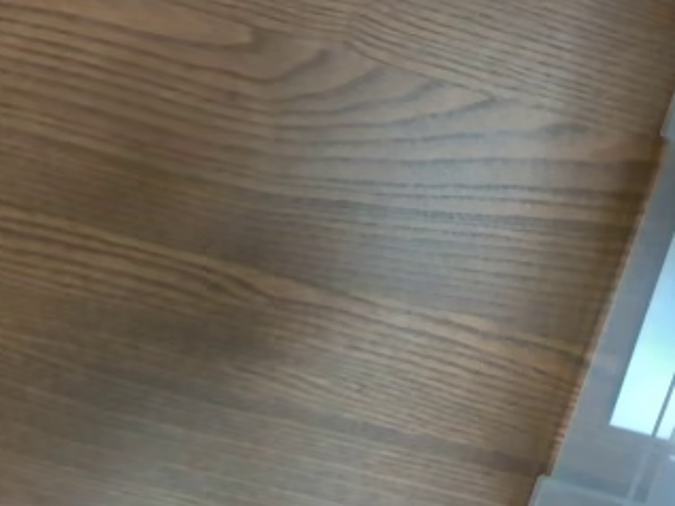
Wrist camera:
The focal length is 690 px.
point x=446, y=436 depth estimate (cm) = 39.3
measured depth of point x=661, y=128 (cm) = 38.3
sensor-to-point x=101, y=192 distance (cm) = 37.0
point x=20, y=188 depth value (cm) = 36.7
